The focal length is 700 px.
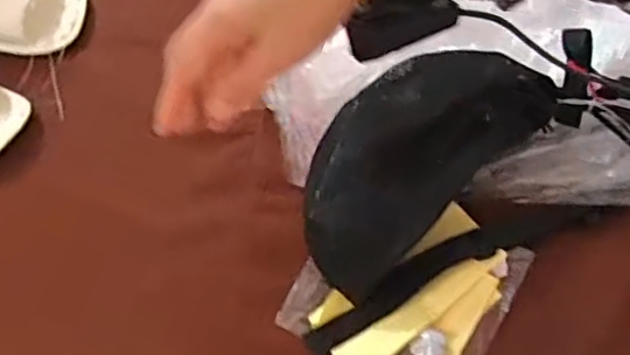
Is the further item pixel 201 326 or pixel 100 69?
pixel 100 69

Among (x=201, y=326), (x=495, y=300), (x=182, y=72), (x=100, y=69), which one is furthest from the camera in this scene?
(x=100, y=69)

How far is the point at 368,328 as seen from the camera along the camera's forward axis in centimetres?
60.0

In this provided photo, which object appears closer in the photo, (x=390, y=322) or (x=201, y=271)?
(x=390, y=322)

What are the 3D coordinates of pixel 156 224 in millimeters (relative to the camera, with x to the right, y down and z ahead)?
(-151, 46, 710)

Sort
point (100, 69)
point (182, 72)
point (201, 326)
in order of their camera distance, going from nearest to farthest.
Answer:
point (182, 72) < point (201, 326) < point (100, 69)

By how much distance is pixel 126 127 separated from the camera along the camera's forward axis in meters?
0.773

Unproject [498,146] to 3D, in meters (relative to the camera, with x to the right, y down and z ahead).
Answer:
(0.172, -0.029, 0.640)

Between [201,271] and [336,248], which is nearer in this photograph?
[336,248]

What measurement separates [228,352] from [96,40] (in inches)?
15.29

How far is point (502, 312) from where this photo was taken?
0.587 meters

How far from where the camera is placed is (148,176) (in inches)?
28.69

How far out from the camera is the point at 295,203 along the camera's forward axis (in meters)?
0.668

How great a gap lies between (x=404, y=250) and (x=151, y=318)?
24.5 centimetres

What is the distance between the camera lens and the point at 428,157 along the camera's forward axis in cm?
64.4

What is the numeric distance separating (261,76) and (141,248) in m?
0.349

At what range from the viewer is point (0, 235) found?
727 mm

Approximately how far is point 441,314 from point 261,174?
220 millimetres

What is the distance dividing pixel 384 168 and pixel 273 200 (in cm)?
11.3

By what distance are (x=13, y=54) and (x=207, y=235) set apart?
11.71 inches

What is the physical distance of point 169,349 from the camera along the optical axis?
0.664 metres

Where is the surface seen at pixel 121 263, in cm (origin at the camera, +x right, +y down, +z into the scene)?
(-18.3, 8.2, 70.7)

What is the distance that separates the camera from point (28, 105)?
75.2cm
